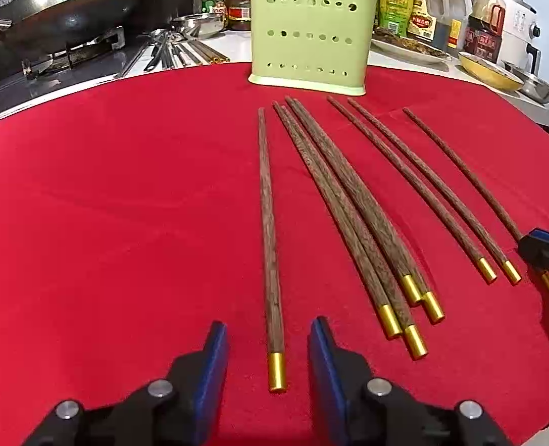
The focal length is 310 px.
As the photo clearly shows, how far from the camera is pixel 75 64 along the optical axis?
473mm

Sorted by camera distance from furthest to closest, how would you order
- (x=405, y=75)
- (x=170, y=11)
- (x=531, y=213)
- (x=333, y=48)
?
(x=170, y=11)
(x=405, y=75)
(x=333, y=48)
(x=531, y=213)

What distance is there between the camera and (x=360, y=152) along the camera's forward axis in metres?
0.24

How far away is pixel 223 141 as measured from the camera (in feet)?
0.81

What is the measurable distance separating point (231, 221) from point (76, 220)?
0.11m

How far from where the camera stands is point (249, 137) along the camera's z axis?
0.823 feet

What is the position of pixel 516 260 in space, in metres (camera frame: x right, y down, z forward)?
(0.170, 0.021, 0.168)

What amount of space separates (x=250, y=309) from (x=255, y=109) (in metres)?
0.22

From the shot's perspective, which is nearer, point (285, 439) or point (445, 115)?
point (285, 439)

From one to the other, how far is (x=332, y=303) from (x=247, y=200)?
0.278 ft

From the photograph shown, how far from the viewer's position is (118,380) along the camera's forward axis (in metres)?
0.11

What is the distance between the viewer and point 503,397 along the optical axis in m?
0.10

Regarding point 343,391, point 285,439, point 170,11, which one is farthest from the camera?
point 170,11

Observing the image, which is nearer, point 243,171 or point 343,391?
point 343,391

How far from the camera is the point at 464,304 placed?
0.470 feet

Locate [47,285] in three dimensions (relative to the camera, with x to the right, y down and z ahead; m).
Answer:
(-0.129, 0.032, 0.140)

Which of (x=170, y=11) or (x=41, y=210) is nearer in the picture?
(x=41, y=210)

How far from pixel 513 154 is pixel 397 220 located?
24.5 cm

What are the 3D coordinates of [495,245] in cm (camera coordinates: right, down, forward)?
(14.8, 1.1, 16.9)

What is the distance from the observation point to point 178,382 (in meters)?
0.07

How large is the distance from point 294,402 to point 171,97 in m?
0.32

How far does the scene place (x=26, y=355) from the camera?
10.9 cm

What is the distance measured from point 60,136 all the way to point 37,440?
0.32m
